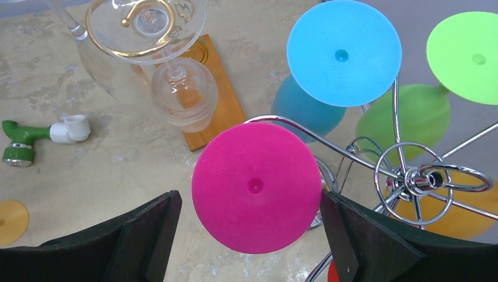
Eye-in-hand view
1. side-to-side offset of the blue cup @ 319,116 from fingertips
7 cm to the right
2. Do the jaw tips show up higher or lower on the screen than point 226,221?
higher
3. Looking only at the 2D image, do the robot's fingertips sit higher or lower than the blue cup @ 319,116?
lower
